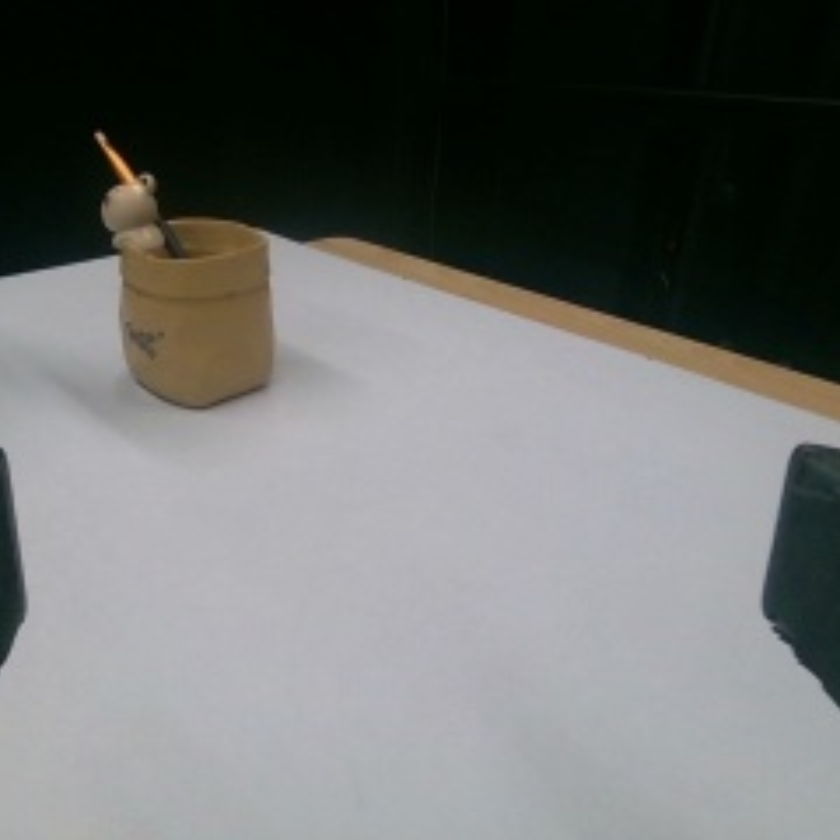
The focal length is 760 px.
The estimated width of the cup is 0.075 metres.
